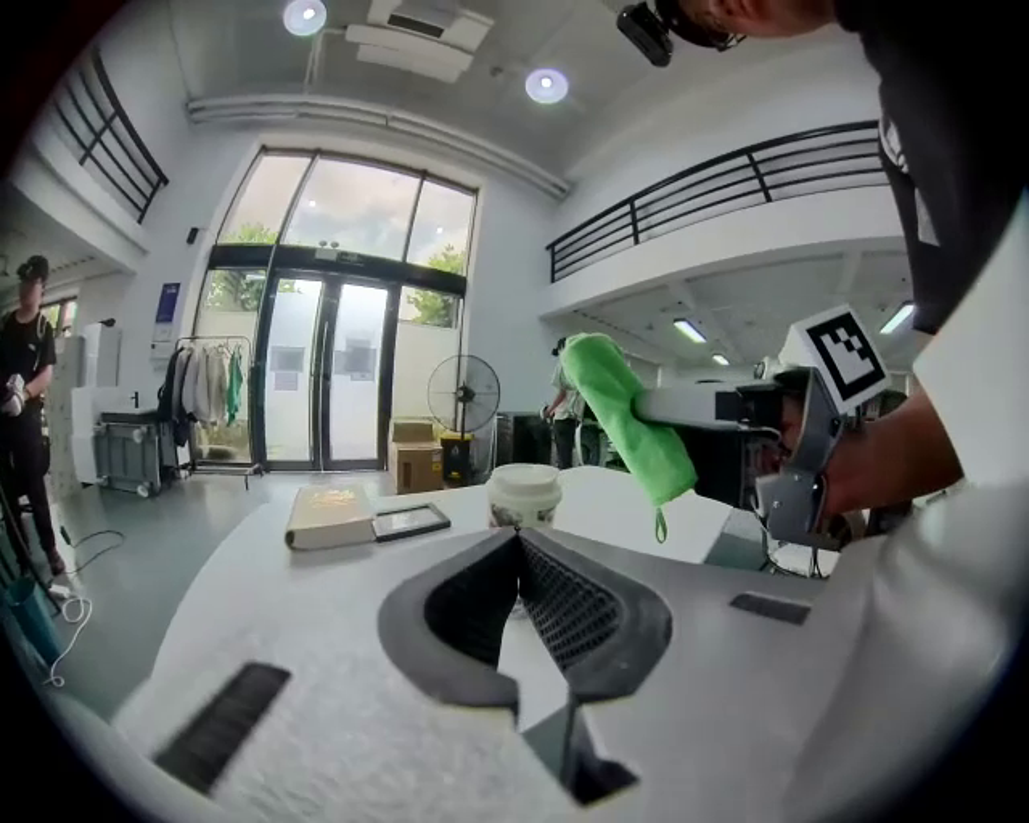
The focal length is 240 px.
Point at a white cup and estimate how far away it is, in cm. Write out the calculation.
Location: (523, 492)
Endpoints: (489, 495), (561, 495)
Size in pixels = 561 - 489 = 72 px
Physical size: about 7.9 cm
Depth = focal length * physical size / size in pixels = 240 * 7.9 / 72 = 26.3 cm
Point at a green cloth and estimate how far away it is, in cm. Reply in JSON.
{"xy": [595, 364], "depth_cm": 18.9}
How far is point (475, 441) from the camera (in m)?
3.005
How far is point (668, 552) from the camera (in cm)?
38.9
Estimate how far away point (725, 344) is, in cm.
407.2
